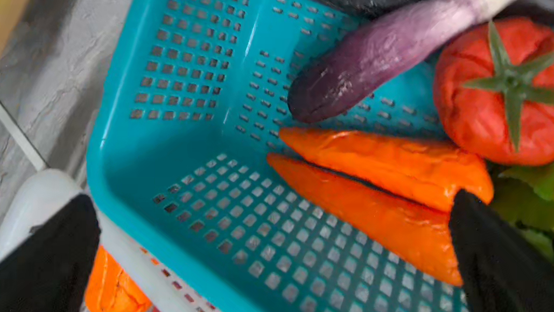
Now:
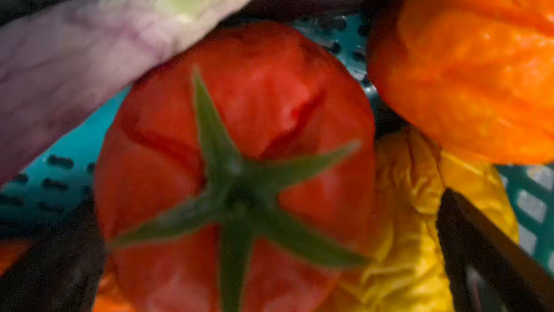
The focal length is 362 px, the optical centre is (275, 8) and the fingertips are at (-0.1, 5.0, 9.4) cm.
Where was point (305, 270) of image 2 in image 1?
[552, 117]
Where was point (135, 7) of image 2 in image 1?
out of view
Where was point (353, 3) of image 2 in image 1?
out of view
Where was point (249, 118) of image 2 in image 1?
[513, 46]
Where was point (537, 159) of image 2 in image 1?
out of view
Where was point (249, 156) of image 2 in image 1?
[515, 63]
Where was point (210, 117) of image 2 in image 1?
[497, 41]
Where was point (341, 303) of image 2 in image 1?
out of view
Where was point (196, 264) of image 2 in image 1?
[494, 107]
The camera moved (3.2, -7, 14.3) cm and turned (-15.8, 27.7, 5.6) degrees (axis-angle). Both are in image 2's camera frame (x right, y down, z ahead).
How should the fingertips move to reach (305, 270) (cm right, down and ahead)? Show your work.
In image 1: (552, 117)
Lens distortion: small
Without the rotation = (552, 117) rotated by (15.8, -27.7, -5.6) degrees = (335, -12)
Disparity in y = -12 - 270 = -282 px
Pixels from centre = -12 - 8 = -20 px
Depth = (focal length * move down - pixels from centre * move ahead) / disparity = (362 * (-7) - (-20) * 14.3) / (-282) = (-2534 - (-286)) / (-282) = -2248 / (-282) = 8.0 cm
Right of the camera ~ 0.7 cm
Down from the camera ~ 5.4 cm
Offset = (right, down, depth) - fingertips = (0.7, 5.4, 8.0) - (-0.1, 5.0, 9.4) = (0.8, 0.4, -1.4) cm
Between the fingers? yes
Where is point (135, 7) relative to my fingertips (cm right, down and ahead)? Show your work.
In image 1: out of view, so can't triangulate
Estimated depth ~ 7.9 cm
Right of the camera = (x - centre x) * depth / focal length = (135 - 275) * 7.9 / 362 = -3.1 cm
Down from the camera = (y - centre y) * depth / focal length = (7 - 8) * 7.9 / 362 = 0.0 cm
Offset = (right, down, depth) - fingertips = (-3.1, 0.0, 7.9) - (-0.1, 5.0, 9.4) = (-3.0, -5.0, -1.5) cm
Between the fingers? no
